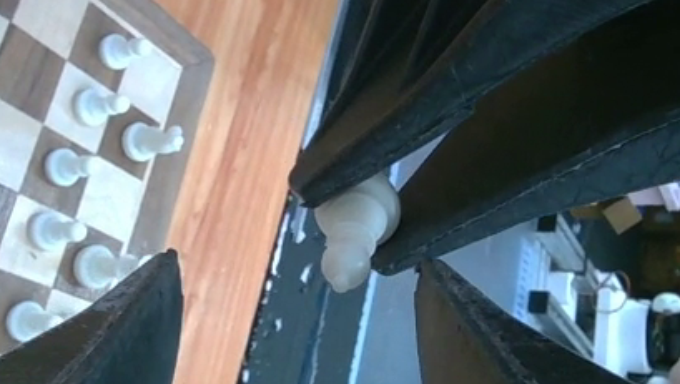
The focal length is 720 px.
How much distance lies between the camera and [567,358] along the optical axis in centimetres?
9.5

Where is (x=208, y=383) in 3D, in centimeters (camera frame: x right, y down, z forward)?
(-7.6, 11.0, 41.1)

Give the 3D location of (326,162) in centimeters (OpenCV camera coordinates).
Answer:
(-0.3, -0.6, 15.6)

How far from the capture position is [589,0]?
0.118m

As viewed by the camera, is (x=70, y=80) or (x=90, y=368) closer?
(x=90, y=368)

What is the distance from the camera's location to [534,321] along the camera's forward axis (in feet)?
2.994

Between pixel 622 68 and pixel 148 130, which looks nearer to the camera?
pixel 622 68

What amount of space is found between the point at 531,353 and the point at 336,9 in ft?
1.548

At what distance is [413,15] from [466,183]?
4.1 cm

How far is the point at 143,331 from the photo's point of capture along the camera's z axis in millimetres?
105

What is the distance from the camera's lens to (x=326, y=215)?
0.162m

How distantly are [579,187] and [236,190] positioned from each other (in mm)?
311

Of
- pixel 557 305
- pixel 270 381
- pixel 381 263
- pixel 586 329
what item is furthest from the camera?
pixel 586 329

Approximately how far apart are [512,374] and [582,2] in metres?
0.064

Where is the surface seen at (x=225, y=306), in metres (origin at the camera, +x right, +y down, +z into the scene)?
(-0.069, 0.068, 0.424)

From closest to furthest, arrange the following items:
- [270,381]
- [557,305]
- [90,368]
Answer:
[90,368]
[270,381]
[557,305]

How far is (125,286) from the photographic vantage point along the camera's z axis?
0.119 meters

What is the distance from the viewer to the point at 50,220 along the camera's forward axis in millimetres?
288

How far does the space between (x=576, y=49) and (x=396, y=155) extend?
5.0 cm

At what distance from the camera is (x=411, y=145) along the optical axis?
14.7 centimetres

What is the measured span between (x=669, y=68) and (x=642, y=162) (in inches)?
0.73

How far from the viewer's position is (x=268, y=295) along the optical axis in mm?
462

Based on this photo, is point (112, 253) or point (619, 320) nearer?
point (112, 253)
